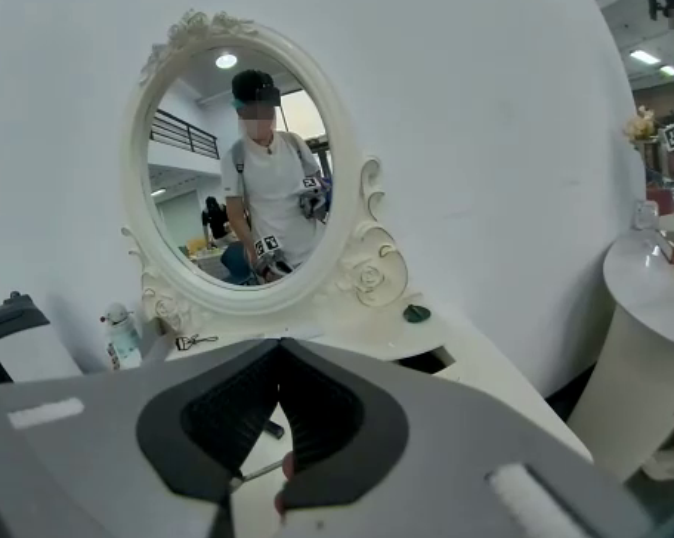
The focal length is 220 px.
Camera distance of the point at 374,278 in meters?
About 0.464 m

What's the range from the camera to the point at 96,161 in meters?
About 0.317 m

What's the spatial distance between the point at 116,49 and the point at 442,160 in meters?
About 0.858 m

What depth would a depth sensor at the camera report for the point at 392,348 in meters?
About 0.404 m

How far does the point at 461,113 lie from the point of view of this shot in meters?
About 0.403 m

How far is the point at 392,348 away from the point at 461,207 in meters?
About 0.337 m

Would you say the point at 442,160 sits under 0.6 m away from the camera?
Yes

